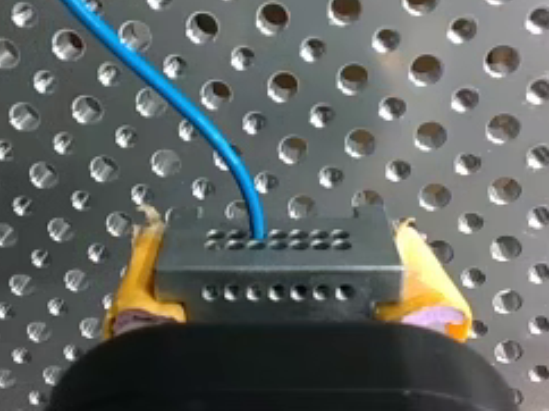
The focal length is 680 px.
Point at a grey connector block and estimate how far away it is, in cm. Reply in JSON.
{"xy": [311, 275], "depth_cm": 11.0}
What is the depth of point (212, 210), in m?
0.217
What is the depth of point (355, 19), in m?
0.188
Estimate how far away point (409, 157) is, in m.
0.203
